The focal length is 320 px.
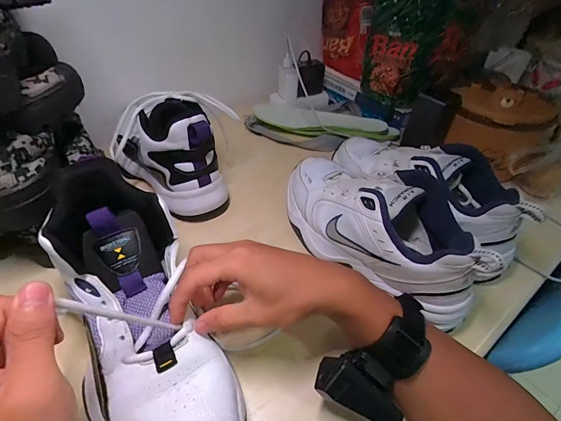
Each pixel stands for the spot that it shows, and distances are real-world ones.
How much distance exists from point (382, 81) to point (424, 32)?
0.10 metres

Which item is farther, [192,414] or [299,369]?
[299,369]

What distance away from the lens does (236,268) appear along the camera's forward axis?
0.25 metres

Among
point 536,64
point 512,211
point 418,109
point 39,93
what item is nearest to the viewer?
point 39,93

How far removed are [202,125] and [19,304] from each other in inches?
9.68

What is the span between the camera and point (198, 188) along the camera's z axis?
0.42 metres

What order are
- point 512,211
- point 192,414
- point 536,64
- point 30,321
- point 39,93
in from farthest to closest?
point 536,64 > point 512,211 > point 39,93 > point 192,414 > point 30,321

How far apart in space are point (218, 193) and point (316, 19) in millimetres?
514

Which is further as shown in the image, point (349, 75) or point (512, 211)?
point (349, 75)

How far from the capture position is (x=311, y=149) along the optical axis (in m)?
0.60

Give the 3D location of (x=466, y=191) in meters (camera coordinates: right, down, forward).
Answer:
(0.231, -0.023, 0.402)

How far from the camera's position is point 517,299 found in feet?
1.30

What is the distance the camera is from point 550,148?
19.02 inches

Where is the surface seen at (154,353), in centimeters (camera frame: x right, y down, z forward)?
(-9.9, 11.2, 25.4)

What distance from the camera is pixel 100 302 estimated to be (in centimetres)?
27.4

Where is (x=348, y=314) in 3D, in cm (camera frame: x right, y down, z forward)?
(5.3, 8.0, 25.0)

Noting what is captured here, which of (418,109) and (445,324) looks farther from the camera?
(418,109)

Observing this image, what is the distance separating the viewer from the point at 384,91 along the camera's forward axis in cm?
62.4

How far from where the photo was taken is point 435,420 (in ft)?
0.81

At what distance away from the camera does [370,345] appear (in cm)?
25.3

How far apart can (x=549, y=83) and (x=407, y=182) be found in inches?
17.95

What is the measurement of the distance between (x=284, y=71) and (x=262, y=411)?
593mm
